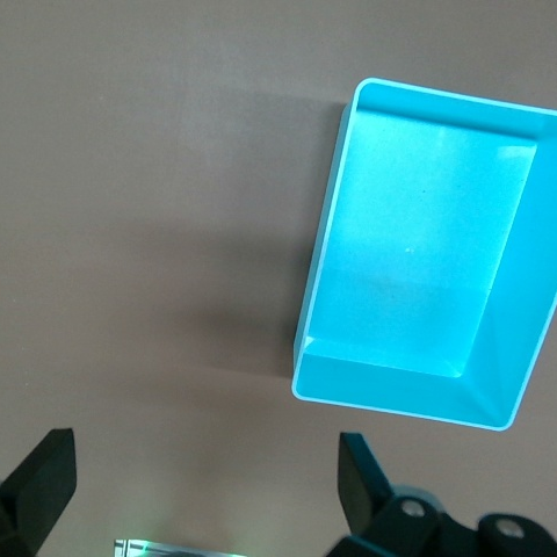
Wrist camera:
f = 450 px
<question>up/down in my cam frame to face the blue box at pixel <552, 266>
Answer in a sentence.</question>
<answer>To point right at the blue box, the image-frame shift for the gripper is up.</answer>
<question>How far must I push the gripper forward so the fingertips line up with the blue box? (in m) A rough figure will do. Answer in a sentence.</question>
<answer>The remaining forward travel before the fingers are even with the blue box is 0.29 m.</answer>
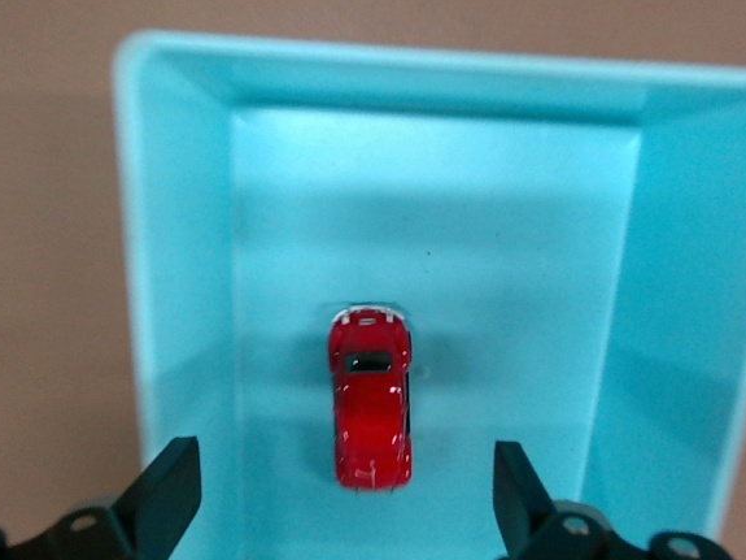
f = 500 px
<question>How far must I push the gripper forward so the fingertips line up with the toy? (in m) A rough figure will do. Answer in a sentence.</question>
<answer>The remaining forward travel before the fingers are even with the toy is 0.09 m.</answer>
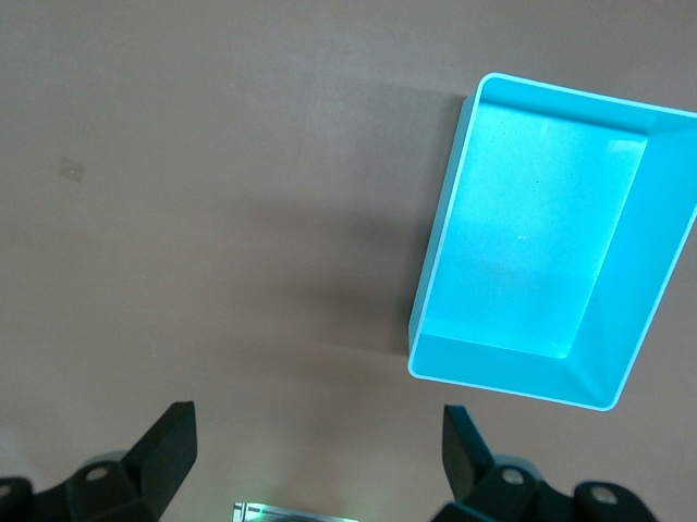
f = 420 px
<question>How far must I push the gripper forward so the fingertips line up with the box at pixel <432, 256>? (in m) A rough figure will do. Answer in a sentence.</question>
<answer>The remaining forward travel before the fingers are even with the box at pixel <432, 256> is 0.30 m.</answer>
